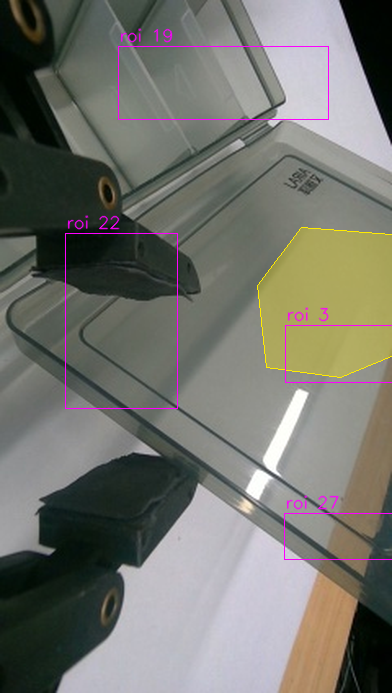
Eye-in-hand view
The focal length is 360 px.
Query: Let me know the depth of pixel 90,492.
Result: 8.0 centimeters or so.
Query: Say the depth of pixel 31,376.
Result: 13.2 centimeters or so.
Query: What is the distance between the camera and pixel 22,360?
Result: I'd estimate 13.1 centimeters.
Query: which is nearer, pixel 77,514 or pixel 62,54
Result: Pixel 77,514, by the look of it.
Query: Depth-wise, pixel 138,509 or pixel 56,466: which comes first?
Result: The nearer one is pixel 138,509.
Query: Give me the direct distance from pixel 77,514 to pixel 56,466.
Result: They're about 6.9 centimeters apart.
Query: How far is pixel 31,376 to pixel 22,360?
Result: Estimated: 0.7 centimeters.
